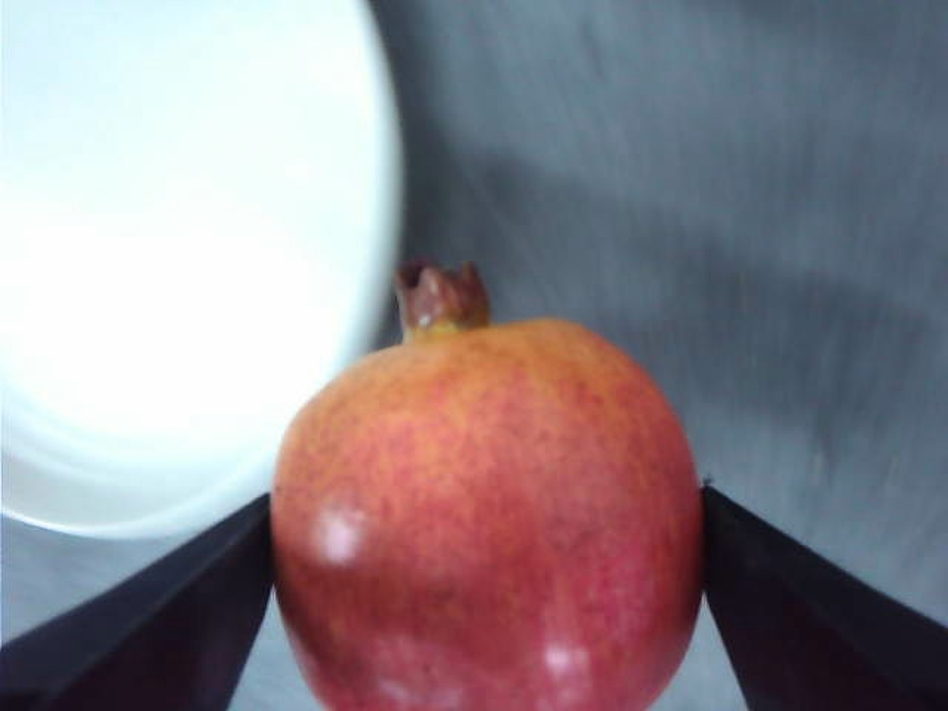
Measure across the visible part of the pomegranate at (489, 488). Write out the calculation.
True size ~ 6.4 cm
Opposite edges: (274, 488), (699, 488)
Size in the image = 699 - 274 = 425 px
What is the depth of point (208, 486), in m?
0.188
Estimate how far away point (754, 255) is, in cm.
16.4
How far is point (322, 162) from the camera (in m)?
0.181
